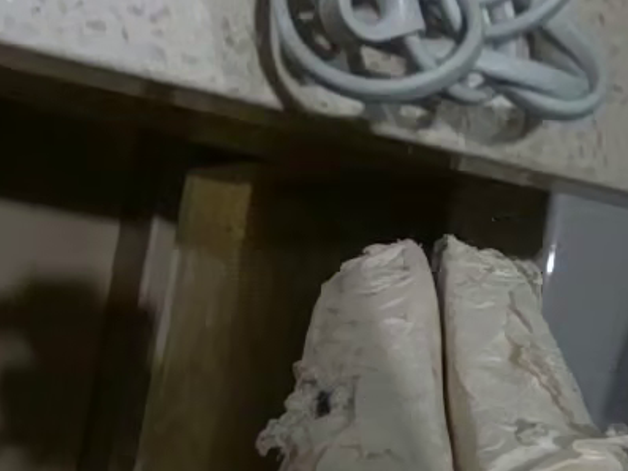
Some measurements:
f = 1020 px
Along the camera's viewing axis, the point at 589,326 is 0.56m out.
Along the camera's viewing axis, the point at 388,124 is 0.27m out.
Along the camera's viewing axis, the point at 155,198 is 0.74m out.
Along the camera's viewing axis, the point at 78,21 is 0.24m out.
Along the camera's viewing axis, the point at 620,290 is 0.58m out.
